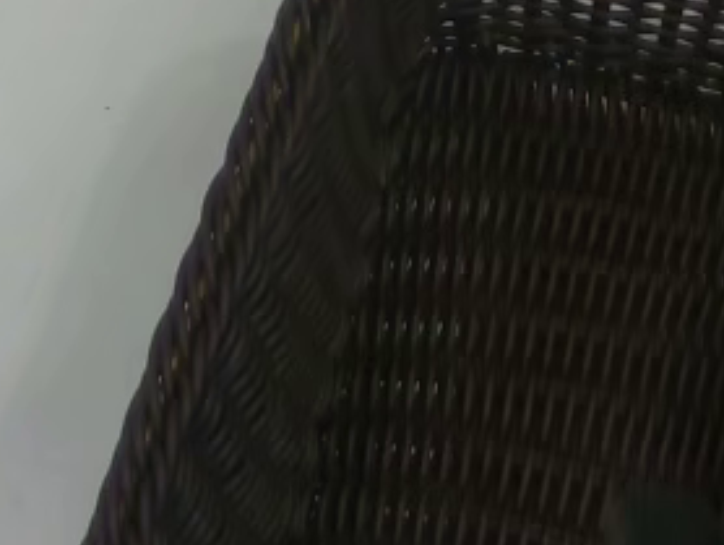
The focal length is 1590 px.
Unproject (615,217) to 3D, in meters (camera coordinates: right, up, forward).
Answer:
(0.081, 0.018, 0.509)

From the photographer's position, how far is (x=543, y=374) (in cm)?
48.1

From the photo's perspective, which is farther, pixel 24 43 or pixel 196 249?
pixel 24 43

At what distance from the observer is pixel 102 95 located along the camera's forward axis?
1.823ft

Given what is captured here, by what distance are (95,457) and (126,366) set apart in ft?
0.104

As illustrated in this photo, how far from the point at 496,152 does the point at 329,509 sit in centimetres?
13.4

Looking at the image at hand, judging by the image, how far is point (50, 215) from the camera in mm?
532

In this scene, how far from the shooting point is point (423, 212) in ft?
1.685

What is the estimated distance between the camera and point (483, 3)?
537mm

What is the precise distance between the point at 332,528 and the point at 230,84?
0.565 feet

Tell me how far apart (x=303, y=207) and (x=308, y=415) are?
66mm

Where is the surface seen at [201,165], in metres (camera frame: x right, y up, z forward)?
(-0.054, 0.036, 0.542)

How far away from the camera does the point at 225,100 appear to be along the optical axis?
555mm

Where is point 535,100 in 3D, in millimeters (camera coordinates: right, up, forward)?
(58, 58, 534)

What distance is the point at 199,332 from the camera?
39.8cm

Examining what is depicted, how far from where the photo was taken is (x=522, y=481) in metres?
0.467

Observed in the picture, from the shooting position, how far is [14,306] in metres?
0.515

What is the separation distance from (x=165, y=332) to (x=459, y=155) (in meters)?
0.160

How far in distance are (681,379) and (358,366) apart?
0.098 meters
